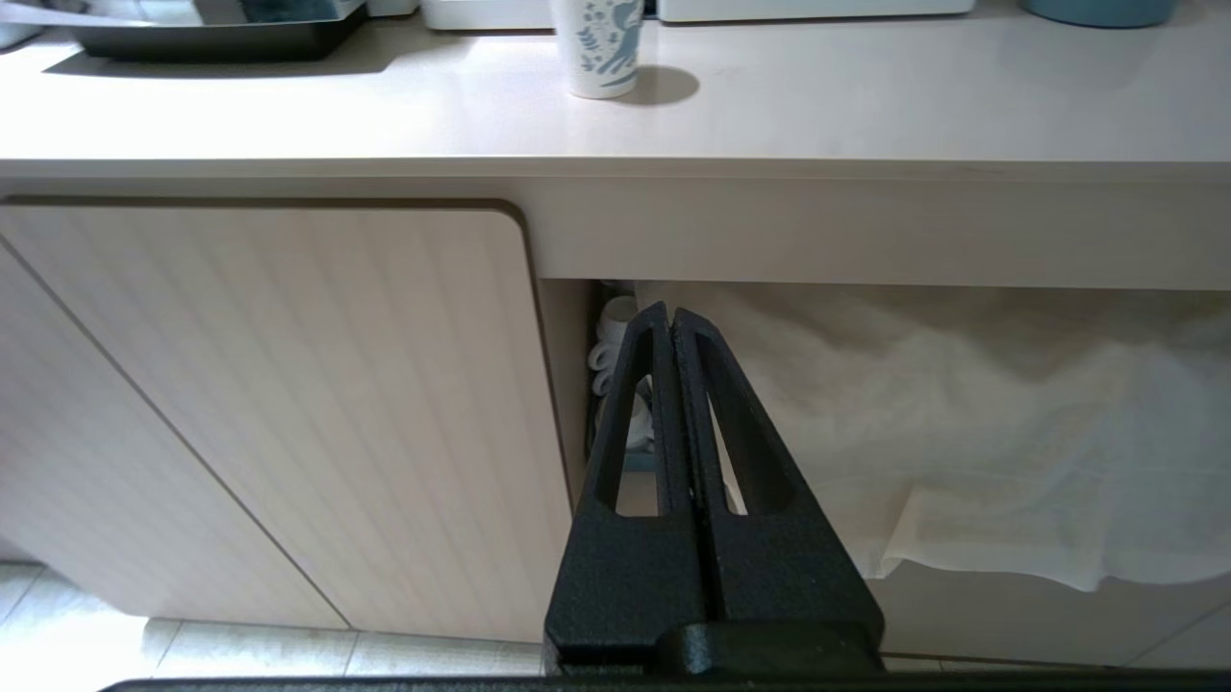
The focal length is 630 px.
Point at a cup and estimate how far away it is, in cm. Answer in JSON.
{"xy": [604, 30], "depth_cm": 42.5}
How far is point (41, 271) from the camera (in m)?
0.511
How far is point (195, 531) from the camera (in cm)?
82.9
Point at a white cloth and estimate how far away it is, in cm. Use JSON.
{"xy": [1002, 416], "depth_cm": 68.6}
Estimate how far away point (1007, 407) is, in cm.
67.9
